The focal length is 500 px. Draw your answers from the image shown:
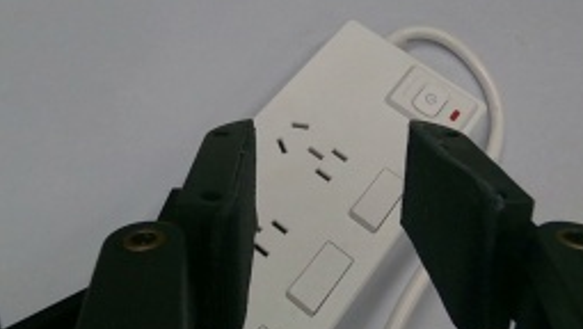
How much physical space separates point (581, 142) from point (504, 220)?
226 millimetres

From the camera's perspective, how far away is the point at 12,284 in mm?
220

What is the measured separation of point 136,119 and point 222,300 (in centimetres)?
19.4

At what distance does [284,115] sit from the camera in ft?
0.772

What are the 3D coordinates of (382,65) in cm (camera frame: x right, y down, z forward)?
(4.6, -5.0, 24.9)

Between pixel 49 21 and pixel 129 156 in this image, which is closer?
pixel 129 156

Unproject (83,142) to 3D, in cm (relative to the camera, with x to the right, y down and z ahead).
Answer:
(-10.5, -1.1, 25.0)

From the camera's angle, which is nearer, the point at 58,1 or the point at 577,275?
the point at 577,275

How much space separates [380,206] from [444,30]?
0.439 feet

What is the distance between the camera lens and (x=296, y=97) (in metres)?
0.240

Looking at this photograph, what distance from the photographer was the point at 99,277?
6.7 centimetres

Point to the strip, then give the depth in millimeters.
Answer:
(350, 90), 242 millimeters

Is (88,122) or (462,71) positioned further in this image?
(462,71)

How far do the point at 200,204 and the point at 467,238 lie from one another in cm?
4.5

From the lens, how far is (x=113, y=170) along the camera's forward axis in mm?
246

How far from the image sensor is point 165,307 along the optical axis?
2.43 inches

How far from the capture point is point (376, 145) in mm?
231

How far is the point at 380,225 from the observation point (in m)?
0.214
